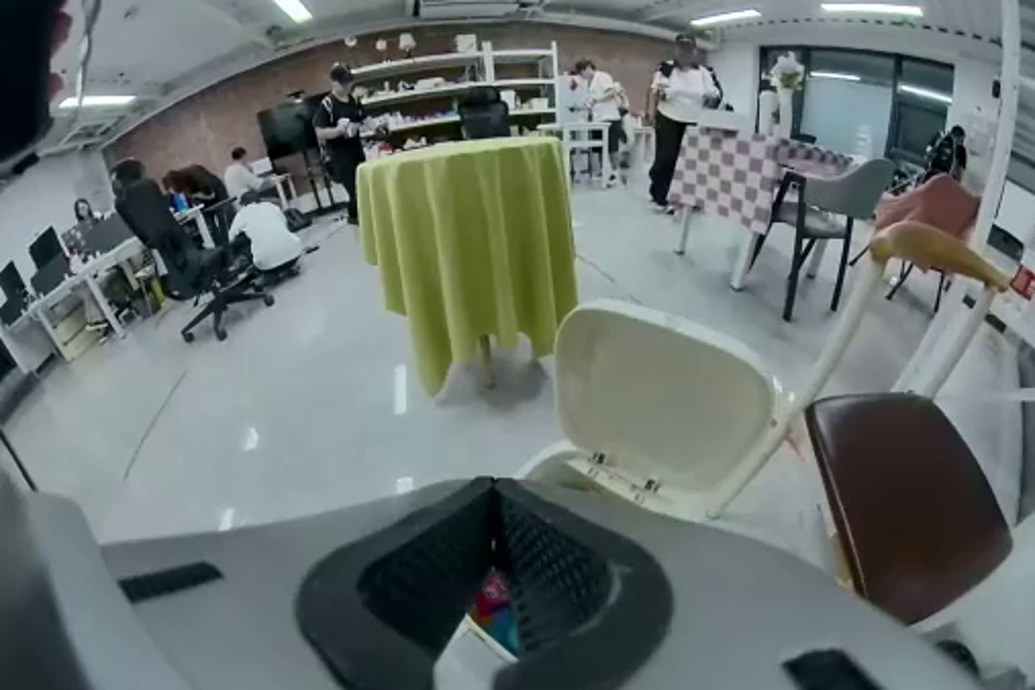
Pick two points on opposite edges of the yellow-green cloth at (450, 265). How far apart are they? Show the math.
True span: about 55.7 cm
Opposite edges: (383, 279), (573, 241)
Span in pixels = sqrt((573 - 383)^2 + (279 - 241)^2) = 194 px
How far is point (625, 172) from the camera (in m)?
4.039
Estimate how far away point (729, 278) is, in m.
1.478
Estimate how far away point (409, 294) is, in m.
0.809
